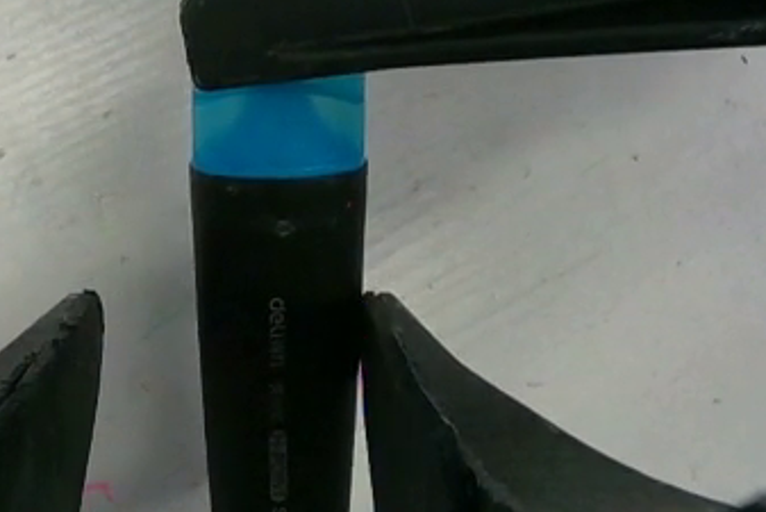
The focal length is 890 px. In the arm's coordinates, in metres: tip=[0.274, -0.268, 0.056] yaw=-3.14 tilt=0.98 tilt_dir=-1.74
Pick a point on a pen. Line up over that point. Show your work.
Pen: at (280, 162)
Where the gripper would land: (242, 310)
Gap right in the image ≈ 0.001 m
Gap up in the image ≈ 0.022 m
Image right, in the arm's axes = (cos(yaw), sin(yaw)) = (cos(-3.14), sin(-3.14)) = (-1.000, -0.002)
Image up, in the arm's axes = (-sin(yaw), cos(yaw)) = (0.002, -1.000)
Move = gap right × image right + gap up × image up = 0.001 × (-1.000, -0.002) + 0.022 × (0.002, -1.000) = (-0.001, -0.022) m
Target = tip + move = (0.274, -0.268) + (-0.001, -0.022) = (0.273, -0.290) m
Distance to move = √((-0.001)² + (-0.022)²) = 0.022 m
Already lined up (within 0.02 m)? 0.022 ≥ 0.02, so no
